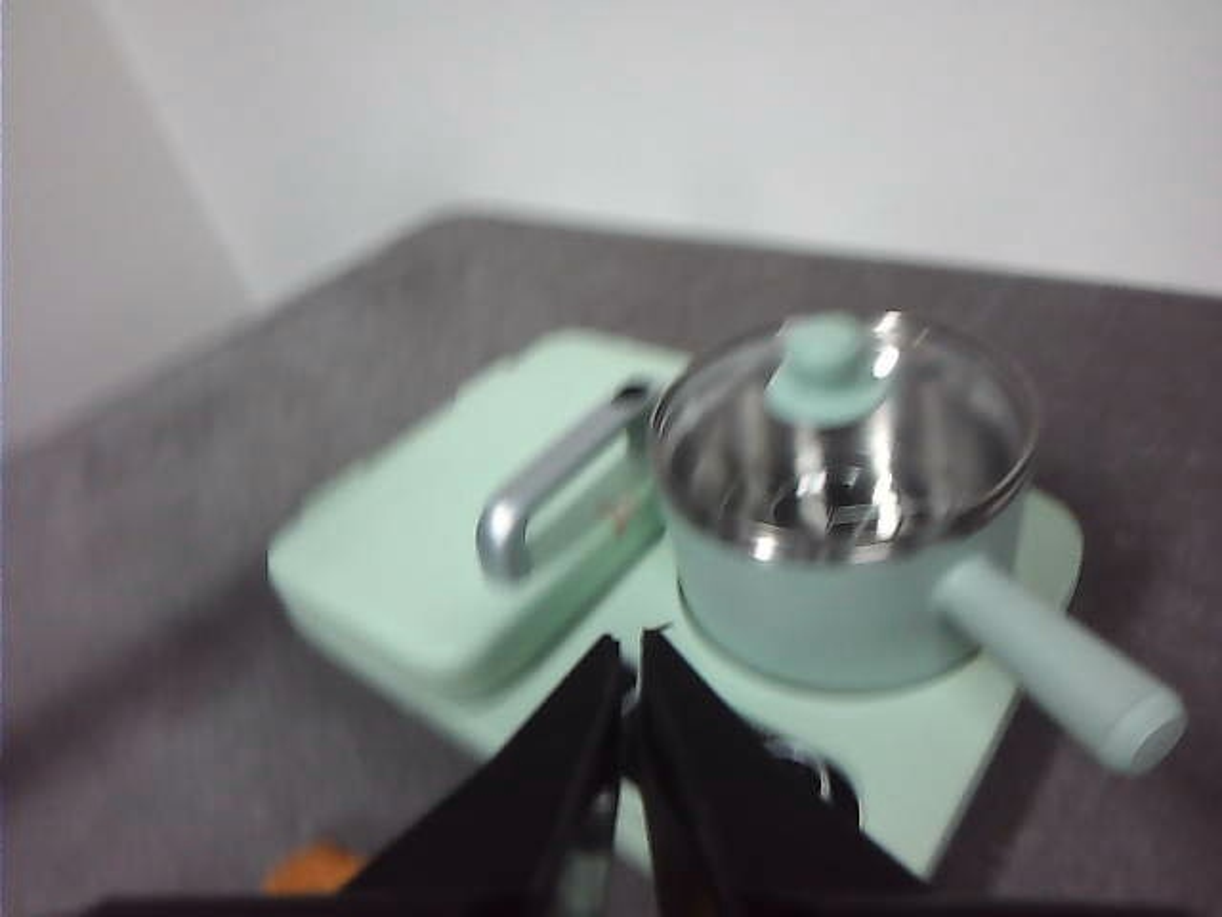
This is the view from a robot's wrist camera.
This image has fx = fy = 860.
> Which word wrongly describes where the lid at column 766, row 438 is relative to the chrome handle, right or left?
left
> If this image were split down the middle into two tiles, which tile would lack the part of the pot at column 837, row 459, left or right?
left
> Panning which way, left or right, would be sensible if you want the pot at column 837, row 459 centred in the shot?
right
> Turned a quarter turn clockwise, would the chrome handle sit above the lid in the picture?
yes
